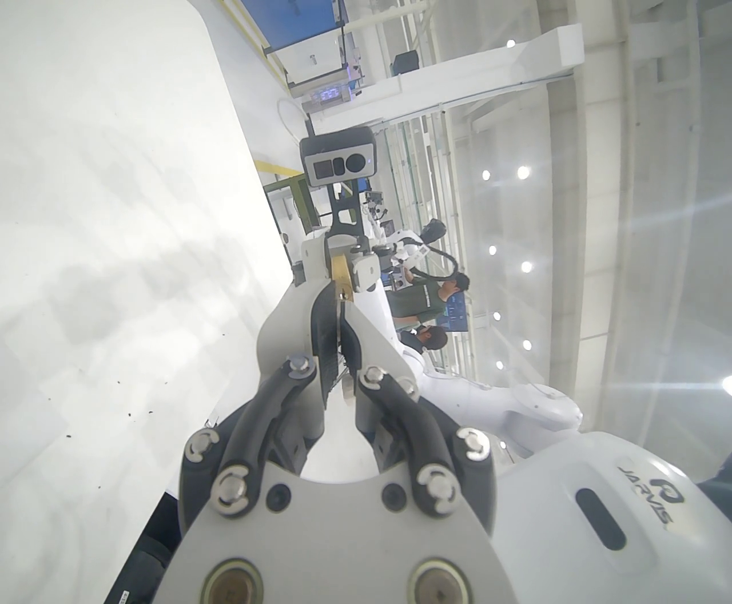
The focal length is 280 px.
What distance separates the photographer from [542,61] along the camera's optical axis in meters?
2.80

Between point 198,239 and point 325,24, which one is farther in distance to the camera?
point 325,24

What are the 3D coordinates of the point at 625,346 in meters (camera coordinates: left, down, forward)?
(-3.603, 0.531, 3.298)

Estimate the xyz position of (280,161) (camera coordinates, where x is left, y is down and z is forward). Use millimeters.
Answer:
(774, -1688, 3178)

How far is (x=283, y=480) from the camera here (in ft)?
0.20

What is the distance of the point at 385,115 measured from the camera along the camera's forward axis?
12.451ft

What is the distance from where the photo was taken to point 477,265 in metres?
5.08

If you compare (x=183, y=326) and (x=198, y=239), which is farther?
(x=198, y=239)

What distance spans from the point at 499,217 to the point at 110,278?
17.466 ft

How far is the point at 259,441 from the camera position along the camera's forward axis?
2.78 inches

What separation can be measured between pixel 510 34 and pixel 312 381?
5.33 meters

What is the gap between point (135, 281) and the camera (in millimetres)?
256

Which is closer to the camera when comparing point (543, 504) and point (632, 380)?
point (543, 504)

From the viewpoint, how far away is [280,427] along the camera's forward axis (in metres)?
0.08

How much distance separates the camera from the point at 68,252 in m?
0.20

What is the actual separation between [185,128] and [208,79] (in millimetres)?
193

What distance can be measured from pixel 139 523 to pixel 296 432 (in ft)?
0.75

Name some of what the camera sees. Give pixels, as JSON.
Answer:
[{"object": "small silver key", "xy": [345, 393]}, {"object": "padlock", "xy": [342, 277]}]
